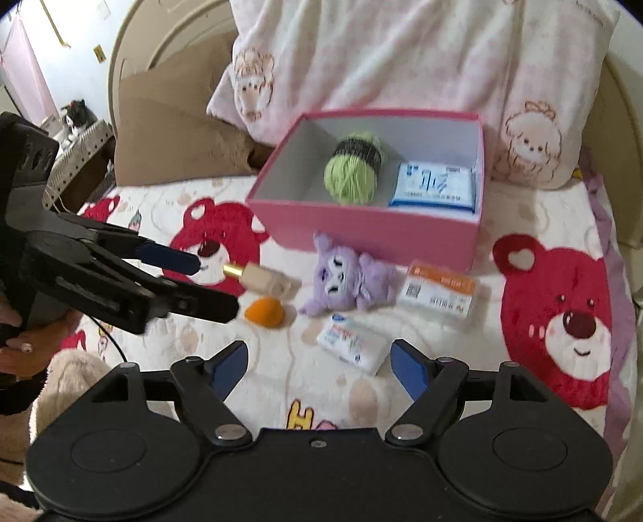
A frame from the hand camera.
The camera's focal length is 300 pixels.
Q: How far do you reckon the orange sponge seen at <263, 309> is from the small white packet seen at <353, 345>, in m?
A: 0.127 m
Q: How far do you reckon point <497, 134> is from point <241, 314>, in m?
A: 0.471 m
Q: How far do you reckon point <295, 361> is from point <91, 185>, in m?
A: 1.579 m
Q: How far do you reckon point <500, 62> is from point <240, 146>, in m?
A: 0.484 m
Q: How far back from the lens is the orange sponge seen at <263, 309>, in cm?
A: 38.9 cm
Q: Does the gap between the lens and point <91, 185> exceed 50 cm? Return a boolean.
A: true
